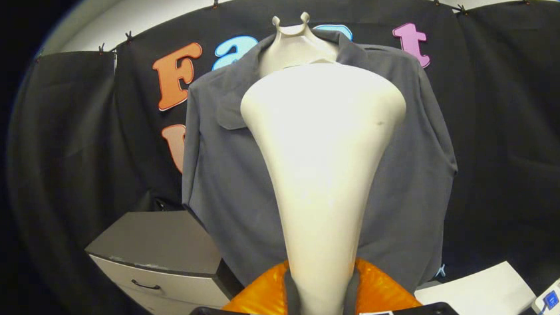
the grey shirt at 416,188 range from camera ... 11.8 inches.
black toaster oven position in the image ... No black toaster oven in this image.
